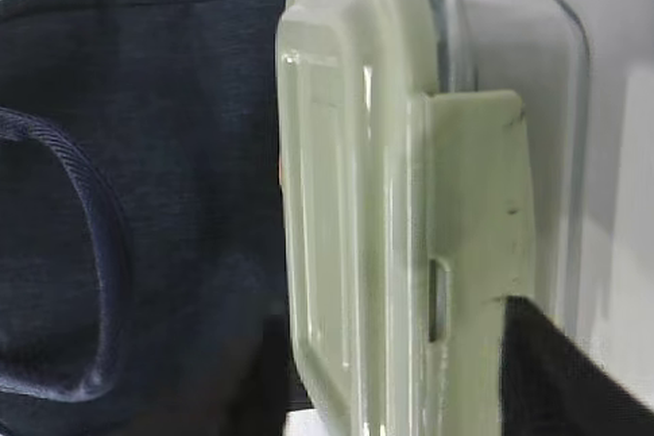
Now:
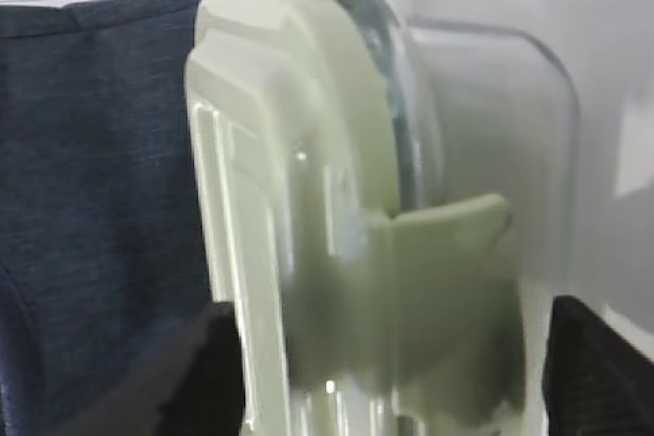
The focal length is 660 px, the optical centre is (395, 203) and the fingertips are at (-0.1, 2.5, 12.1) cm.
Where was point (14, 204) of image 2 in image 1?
[114, 145]
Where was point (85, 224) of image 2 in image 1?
[172, 165]
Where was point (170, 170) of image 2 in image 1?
[246, 126]
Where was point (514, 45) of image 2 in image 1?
out of view
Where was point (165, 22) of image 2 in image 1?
[249, 0]
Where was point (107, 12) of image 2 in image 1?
out of view
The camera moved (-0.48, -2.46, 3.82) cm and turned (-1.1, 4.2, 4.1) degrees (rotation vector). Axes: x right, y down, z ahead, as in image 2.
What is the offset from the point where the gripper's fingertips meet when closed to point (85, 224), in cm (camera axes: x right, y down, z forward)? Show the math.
Match in image 1: (172, 165)
Lens distortion: small
Corrected for the turn = (172, 165) rotated by (1.1, -4.2, -4.1) degrees = (114, 169)
Parallax in y = 169 − 224 = -55 px
Pixels from centre = 169 − 203 = -34 px
Depth = (focal length × move down − pixels from centre × move ahead) / parallax = (660 × (-2.46) − (-34) × 3.82) / (-55) = (-1623.6 − (-129.88)) / (-55) = -1493.72 / (-55) = 27.2 cm
Right of the camera = (x − centre x) × depth / focal length = (85 − 395) × 27.2 / 660 = -12.8 cm
Down from the camera = (y − centre y) × depth / focal length = (224 − 203) × 27.2 / 660 = 0.9 cm
Offset = (right, down, depth) − fingertips = (-12.8, 0.9, 27.2) − (-0.1, 2.5, 12.1) = (-12.7, -1.6, 15.1) cm
Is that point where the fingertips would close? no
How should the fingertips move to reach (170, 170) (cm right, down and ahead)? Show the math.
Match in image 1: (246, 126)
Lens distortion: small
Corrected for the turn = (246, 126) rotated by (1.1, -4.2, -4.1) degrees = (188, 124)
Parallax in y = 124 − 170 = -46 px
Pixels from centre = 124 − 203 = -79 px
Depth = (focal length × move down − pixels from centre × move ahead) / parallax = (660 × (-2.46) − (-79) × 3.82) / (-46) = (-1623.6 − (-301.78)) / (-46) = -1321.82 / (-46) = 28.7 cm
Right of the camera = (x − centre x) × depth / focal length = (170 − 395) × 28.7 / 660 = -9.8 cm
Down from the camera = (y − centre y) × depth / focal length = (170 − 203) × 28.7 / 660 = -1.4 cm
Offset = (right, down, depth) − fingertips = (-9.8, -1.4, 28.7) − (-0.1, 2.5, 12.1) = (-9.7, -3.9, 16.6) cm
Is that point where the fingertips would close? no
